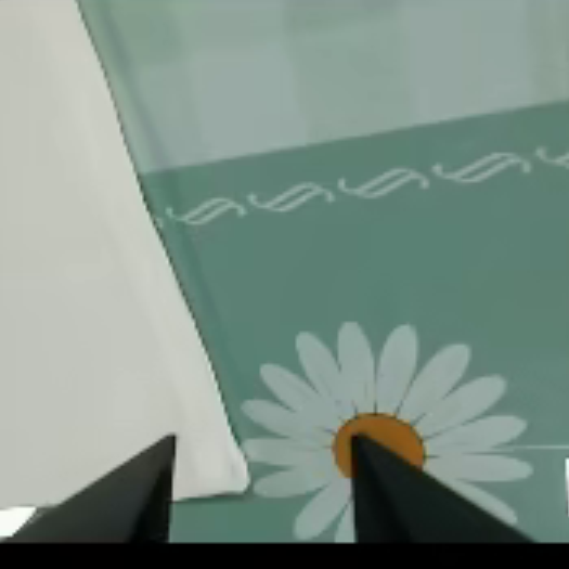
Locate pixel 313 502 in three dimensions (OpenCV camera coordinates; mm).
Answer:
(13, 101, 341)

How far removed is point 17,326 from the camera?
0.340 m

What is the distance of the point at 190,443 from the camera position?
1.120 feet

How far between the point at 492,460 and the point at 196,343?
13.6 centimetres

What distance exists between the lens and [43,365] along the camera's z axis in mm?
345

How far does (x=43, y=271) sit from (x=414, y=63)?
0.588 ft

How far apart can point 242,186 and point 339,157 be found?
0.041 metres

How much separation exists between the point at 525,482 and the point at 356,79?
0.180 m

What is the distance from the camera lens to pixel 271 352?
1.052ft

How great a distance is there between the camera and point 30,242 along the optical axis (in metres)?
0.325

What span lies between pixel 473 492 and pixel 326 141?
0.163 metres

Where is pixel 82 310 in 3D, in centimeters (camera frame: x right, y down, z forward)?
(-9.0, 1.2, 33.1)

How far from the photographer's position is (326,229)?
0.299m

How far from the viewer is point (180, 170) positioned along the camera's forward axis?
0.991 feet

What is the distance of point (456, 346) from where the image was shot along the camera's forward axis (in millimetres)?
304

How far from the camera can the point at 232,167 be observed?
0.977 ft

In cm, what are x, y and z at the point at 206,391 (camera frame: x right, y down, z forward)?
(-3.5, 4.8, 33.1)

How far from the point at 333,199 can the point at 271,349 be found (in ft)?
0.232
